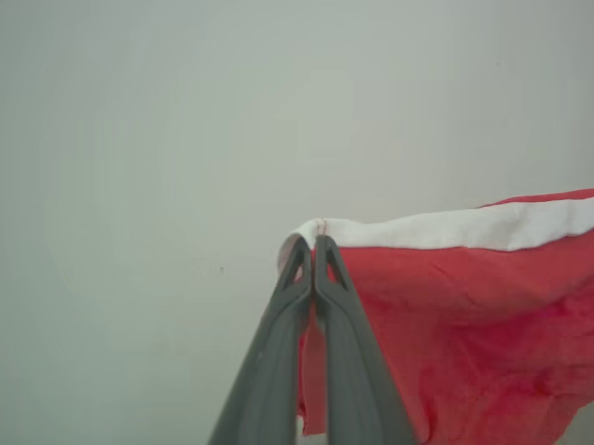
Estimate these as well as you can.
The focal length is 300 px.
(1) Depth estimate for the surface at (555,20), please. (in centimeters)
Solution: Somewhere near 52 centimeters.
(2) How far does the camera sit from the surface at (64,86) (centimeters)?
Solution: Around 35 centimeters.
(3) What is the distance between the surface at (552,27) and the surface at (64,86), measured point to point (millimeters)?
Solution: The distance is about 807 millimeters.
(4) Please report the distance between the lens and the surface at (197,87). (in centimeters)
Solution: Roughly 39 centimeters.
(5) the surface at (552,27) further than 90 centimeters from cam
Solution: no
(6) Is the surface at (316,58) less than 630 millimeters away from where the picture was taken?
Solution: yes
